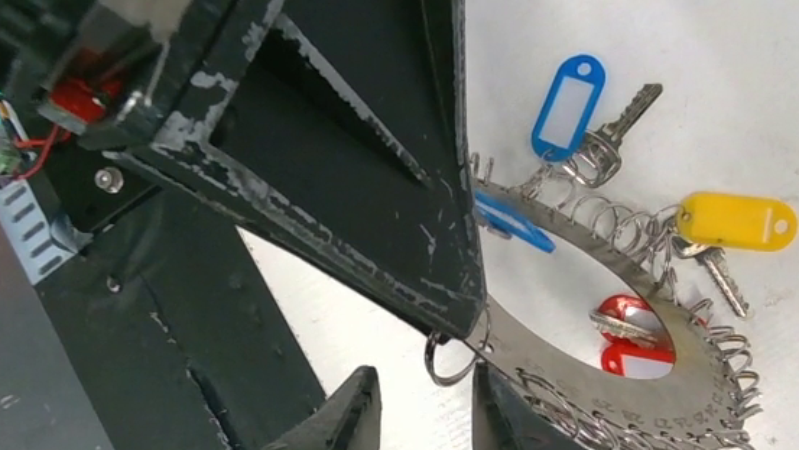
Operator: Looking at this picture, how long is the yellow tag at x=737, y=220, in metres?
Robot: Roughly 0.050 m.
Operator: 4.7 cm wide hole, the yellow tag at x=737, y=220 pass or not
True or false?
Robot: true
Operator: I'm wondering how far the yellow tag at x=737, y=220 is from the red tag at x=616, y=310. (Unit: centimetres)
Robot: Best guess: 6.2 cm.
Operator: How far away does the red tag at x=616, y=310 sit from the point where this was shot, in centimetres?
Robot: I'd estimate 27.9 cm.
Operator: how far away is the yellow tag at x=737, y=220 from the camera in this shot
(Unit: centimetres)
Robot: 26.2 cm, roughly.
